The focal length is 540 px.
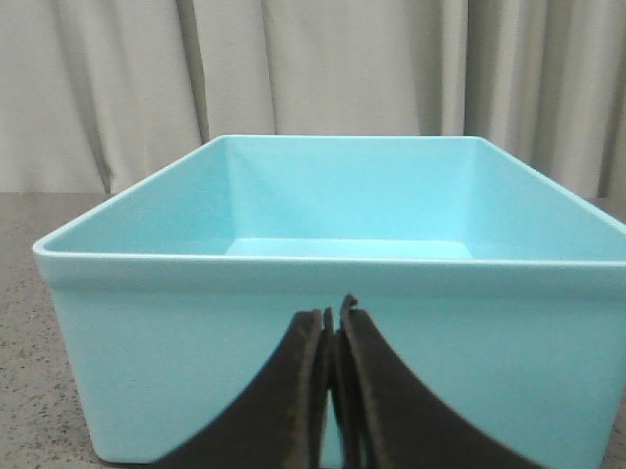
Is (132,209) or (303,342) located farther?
(132,209)

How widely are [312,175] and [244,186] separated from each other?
0.064 meters

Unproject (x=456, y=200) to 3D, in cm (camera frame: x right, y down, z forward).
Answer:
(13.1, -3.1, 48.9)

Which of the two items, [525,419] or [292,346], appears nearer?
[292,346]

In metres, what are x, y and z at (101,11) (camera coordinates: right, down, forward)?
(-0.247, -0.261, 0.636)

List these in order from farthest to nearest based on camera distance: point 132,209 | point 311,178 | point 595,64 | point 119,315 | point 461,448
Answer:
point 595,64, point 311,178, point 132,209, point 119,315, point 461,448

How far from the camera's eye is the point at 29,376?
1.012 ft

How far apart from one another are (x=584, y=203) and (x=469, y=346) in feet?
0.370

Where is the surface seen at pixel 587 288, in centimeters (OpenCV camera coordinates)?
(9.7, 1.9, 18.9)

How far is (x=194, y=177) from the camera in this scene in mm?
402

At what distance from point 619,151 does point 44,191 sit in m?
0.740

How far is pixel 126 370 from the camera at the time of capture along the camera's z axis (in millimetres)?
218

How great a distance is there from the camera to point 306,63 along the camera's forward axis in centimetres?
65.3

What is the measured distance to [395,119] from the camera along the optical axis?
650mm

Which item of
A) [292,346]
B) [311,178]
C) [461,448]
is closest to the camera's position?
[461,448]

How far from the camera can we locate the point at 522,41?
63.3cm

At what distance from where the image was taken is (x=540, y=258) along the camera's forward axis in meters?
0.307

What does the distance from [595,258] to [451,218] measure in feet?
0.831

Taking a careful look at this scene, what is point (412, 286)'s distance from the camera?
0.637ft

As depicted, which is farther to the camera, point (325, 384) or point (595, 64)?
point (595, 64)

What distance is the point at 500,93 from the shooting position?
0.651 m

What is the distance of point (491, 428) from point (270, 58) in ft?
1.760

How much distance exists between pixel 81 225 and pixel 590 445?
0.765 feet
